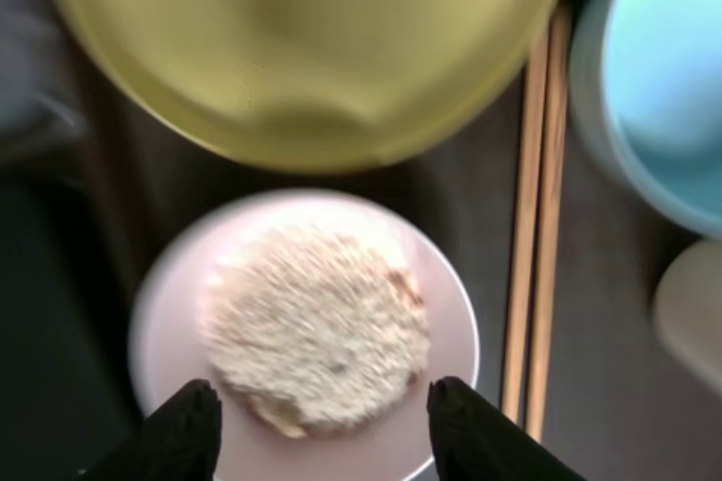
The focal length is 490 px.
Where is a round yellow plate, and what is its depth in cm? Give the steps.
Location: (316, 61)
Edges: (99, 64), (521, 64)
Size in pixels = 521 - 99 = 422 px
Actual size ~ 15.5 cm
Depth = focal length * actual size / size in pixels = 490 * 15.5 / 422 = 18.0 cm
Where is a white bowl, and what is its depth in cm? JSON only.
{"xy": [278, 469], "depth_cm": 19.4}
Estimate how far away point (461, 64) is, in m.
0.19
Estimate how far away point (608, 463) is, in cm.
23.5
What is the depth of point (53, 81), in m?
0.19
